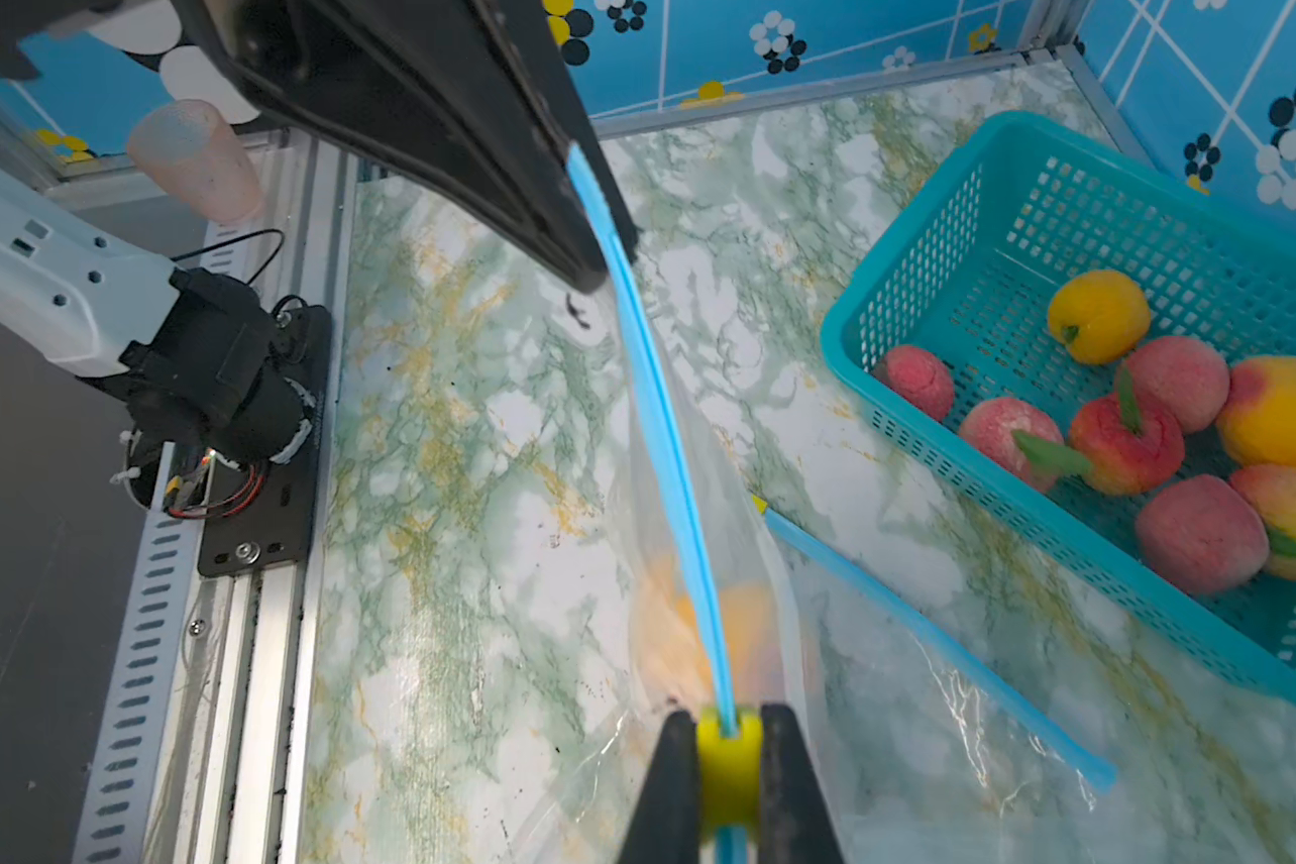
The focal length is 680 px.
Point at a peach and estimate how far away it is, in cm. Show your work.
Position in the image: (914, 369)
Endpoints: (887, 353), (953, 403)
Size in pixels = √((953 - 887)² + (403 - 353)²) = 83 px
Actual size ≈ 5.4 cm
Distance = focal length × actual size / size in pixels = 680 × 5.4 / 83 = 44.2 cm
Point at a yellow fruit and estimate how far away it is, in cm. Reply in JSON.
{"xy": [1096, 315], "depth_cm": 48.5}
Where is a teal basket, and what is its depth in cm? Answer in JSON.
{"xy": [1036, 206], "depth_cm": 52.9}
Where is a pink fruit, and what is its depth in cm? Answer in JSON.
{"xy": [1203, 534], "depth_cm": 40.1}
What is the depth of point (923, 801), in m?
0.39
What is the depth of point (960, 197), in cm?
50.3
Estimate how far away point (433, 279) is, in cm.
57.6
